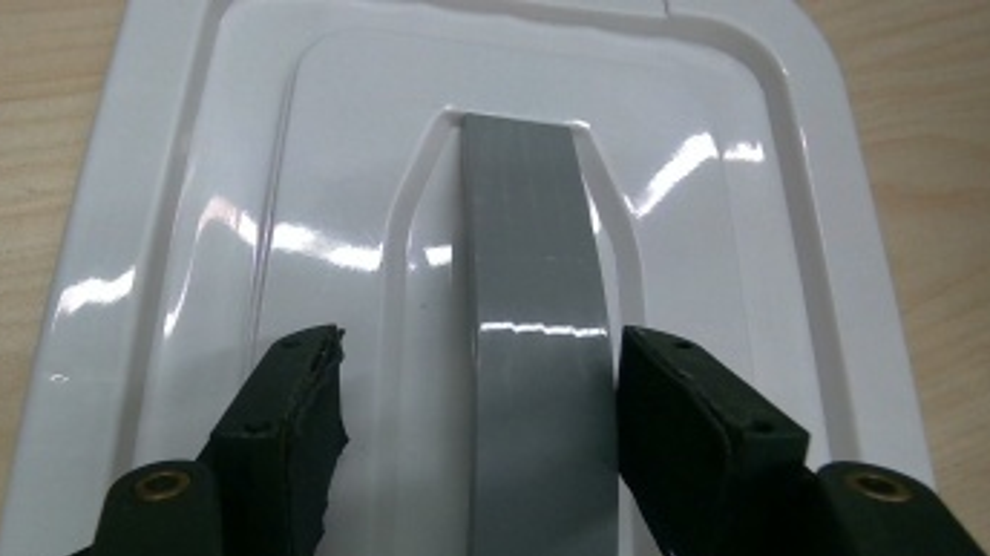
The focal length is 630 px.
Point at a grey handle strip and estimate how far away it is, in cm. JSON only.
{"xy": [545, 482], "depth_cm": 9.3}
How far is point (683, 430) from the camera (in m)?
0.079
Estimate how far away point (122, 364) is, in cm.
12.0
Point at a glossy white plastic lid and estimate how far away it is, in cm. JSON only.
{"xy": [266, 223], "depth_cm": 13.4}
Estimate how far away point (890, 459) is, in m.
0.140
